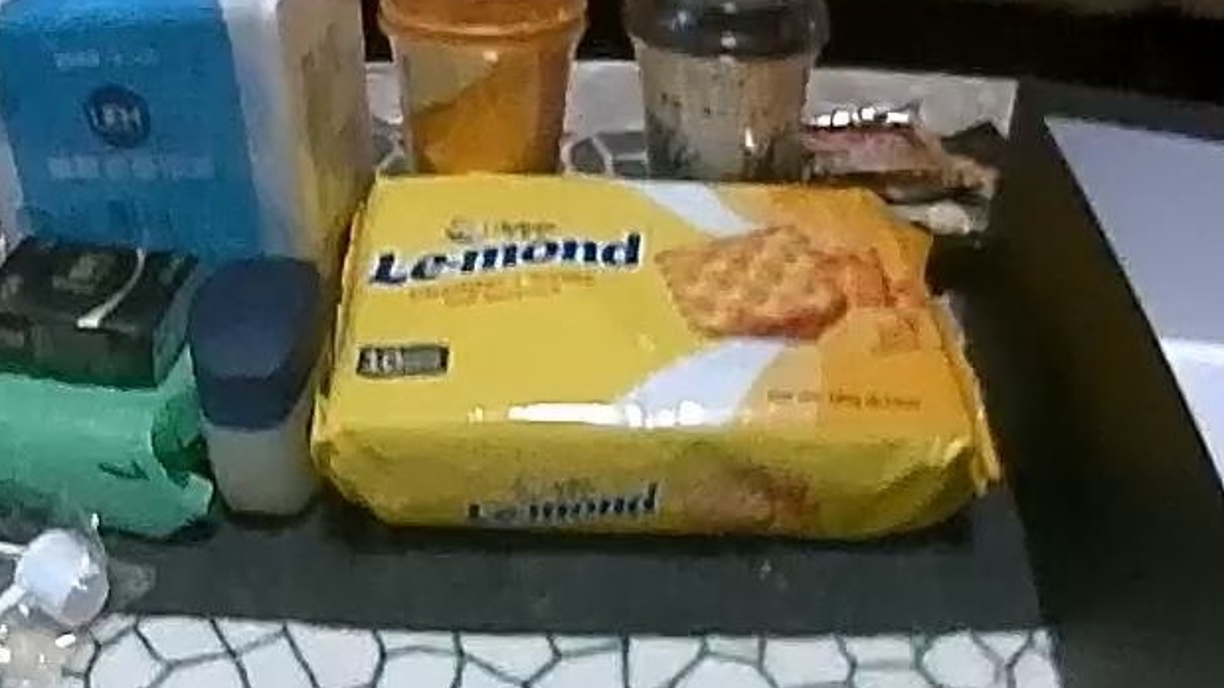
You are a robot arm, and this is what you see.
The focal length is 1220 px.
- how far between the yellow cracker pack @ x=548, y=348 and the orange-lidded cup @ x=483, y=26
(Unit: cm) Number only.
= 13.4
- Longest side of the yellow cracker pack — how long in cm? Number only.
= 21.2
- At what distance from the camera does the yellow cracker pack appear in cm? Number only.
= 39.4
